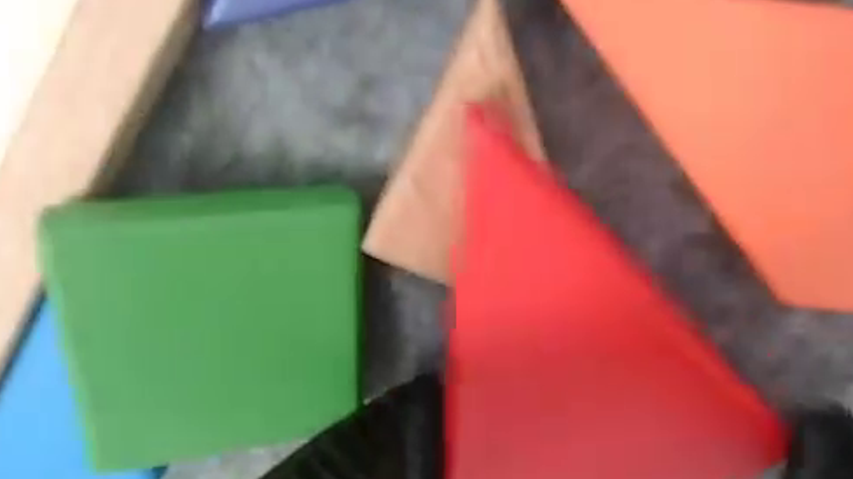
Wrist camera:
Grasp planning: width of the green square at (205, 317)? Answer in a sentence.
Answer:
That'd be about 3.6 cm.
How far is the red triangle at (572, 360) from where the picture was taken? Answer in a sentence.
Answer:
I'd estimate 10.4 cm.
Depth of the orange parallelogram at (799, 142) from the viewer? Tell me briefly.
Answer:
Somewhere near 9.0 cm.
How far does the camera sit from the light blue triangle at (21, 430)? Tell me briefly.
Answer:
Estimated at 11.1 cm.
